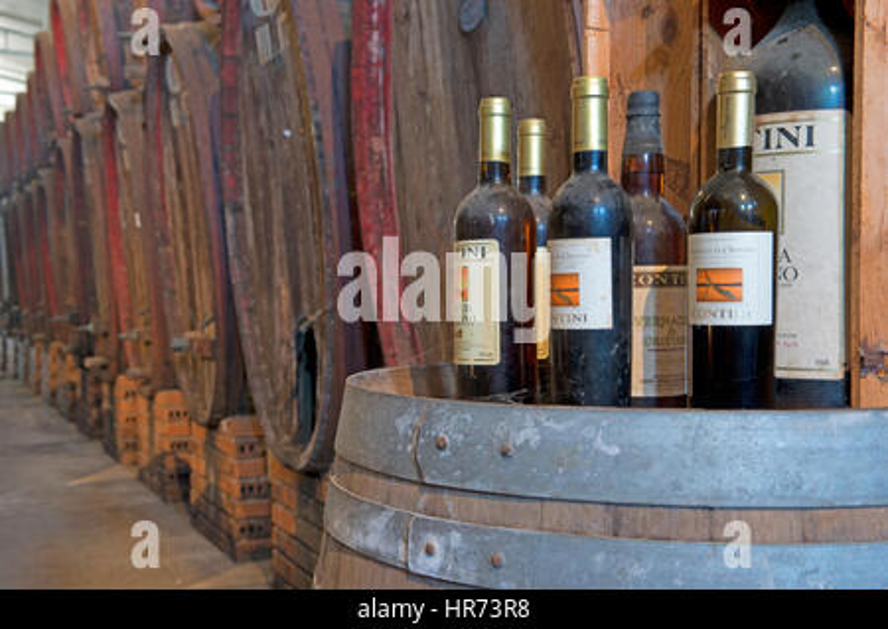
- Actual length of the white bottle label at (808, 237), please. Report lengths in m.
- Approx. 0.27 meters
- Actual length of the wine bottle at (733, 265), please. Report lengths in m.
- Approx. 0.31 meters
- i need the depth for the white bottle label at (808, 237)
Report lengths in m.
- Approx. 1.34 meters
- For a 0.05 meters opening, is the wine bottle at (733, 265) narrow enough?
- No
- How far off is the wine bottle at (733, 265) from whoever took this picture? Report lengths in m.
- Approx. 1.24 meters
